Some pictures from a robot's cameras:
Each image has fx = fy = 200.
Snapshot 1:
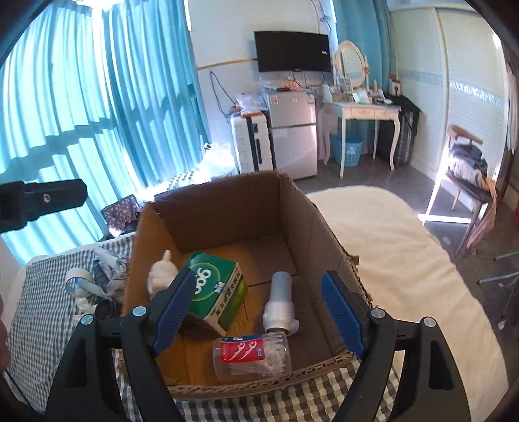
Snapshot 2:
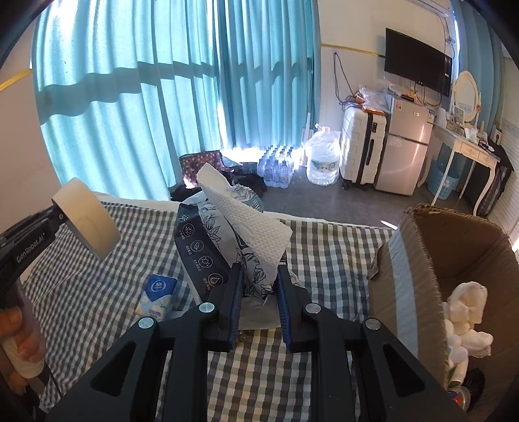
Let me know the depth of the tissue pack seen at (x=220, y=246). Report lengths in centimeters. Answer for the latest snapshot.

About 13.1 cm from the camera.

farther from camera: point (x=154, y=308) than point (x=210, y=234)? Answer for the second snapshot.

yes

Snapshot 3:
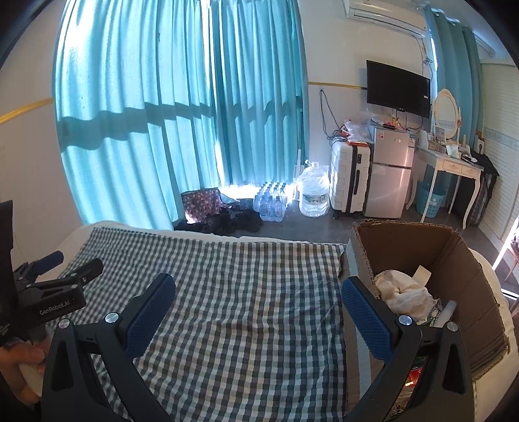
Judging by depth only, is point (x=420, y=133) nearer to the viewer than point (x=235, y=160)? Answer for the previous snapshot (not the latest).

yes

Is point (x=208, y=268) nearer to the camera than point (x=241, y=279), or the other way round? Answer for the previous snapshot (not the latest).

It's point (x=241, y=279).

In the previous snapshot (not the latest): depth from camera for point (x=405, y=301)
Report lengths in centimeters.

Somewhere near 14.5 cm.

